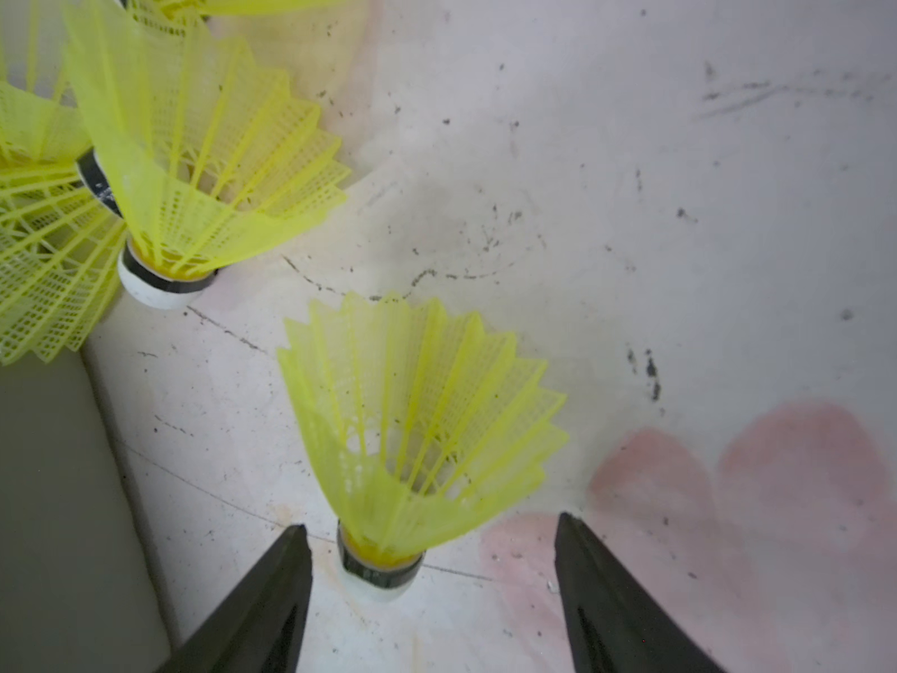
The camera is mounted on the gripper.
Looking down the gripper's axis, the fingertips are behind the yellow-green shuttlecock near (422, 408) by 31mm.
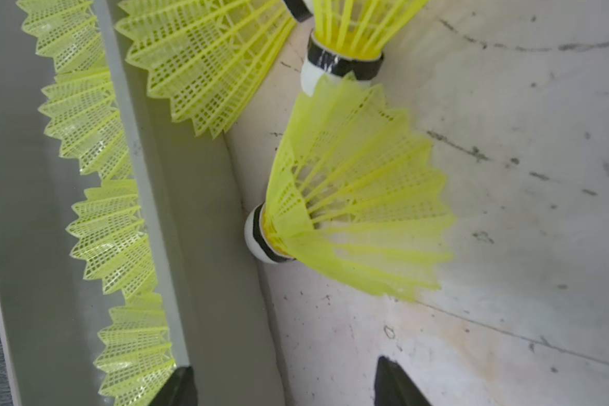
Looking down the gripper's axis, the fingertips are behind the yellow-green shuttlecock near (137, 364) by 51mm.
